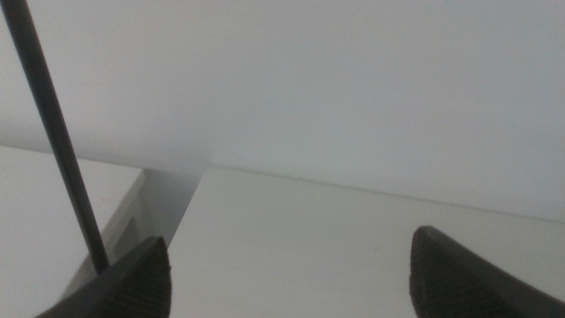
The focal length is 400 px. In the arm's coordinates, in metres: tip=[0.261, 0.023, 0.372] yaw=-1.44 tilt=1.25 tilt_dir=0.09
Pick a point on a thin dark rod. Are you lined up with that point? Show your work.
Thin dark rod: at (53, 132)
Going straight down, the gripper lands: below the image
Offset right in the image: about -0.206 m
Offset up in the image: about 0.238 m
Image right, in the arm's axes = (cos(yaw), sin(yaw)) = (cos(-1.44), sin(-1.44)) = (0.130, -0.991)
Image up, in the arm's axes = (-sin(yaw), cos(yaw)) = (0.991, 0.130)
Move = offset right * image right + offset up * image up = -0.206 * (0.130, -0.991) + 0.238 * (0.991, 0.130) = (0.209, 0.235) m
New position = tip + move = (0.261, 0.023) + (0.209, 0.235) = (0.470, 0.258) m
Length of the move = sqrt(0.209^2 + 0.235^2) = 0.314 m
Lined up (within 0.02 m)? 0.314 >= 0.02, so no
